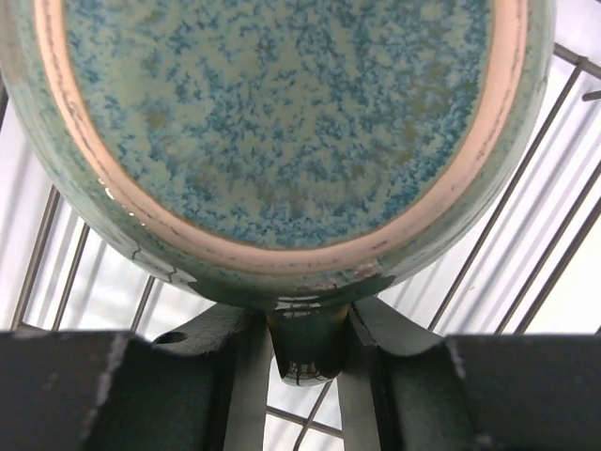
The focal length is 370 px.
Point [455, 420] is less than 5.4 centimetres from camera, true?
yes
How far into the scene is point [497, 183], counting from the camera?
Approximately 6.7 centimetres.
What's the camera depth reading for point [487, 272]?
18.3 centimetres from the camera.
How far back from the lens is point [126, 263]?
About 17.2 centimetres from the camera.
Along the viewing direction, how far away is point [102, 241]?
16.9 centimetres from the camera.
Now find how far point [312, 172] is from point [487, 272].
It comes to 15.5 centimetres.
